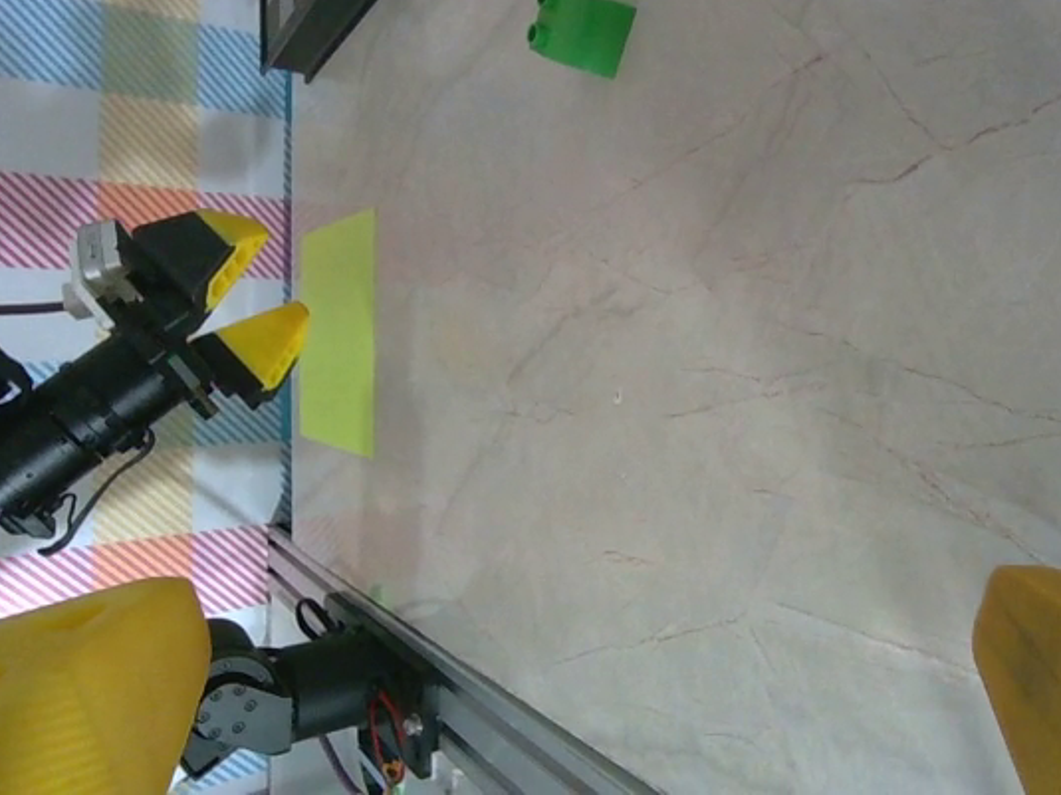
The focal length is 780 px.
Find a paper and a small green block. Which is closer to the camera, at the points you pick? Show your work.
Paper: at (340, 250), depth ≈ 64.6 cm
Small green block: at (578, 30), depth ≈ 33.4 cm
Comparison: 33.4 < 64.6
Closer to the camera: small green block
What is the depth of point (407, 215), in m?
0.533
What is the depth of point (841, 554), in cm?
24.8
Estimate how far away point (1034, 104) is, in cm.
20.2
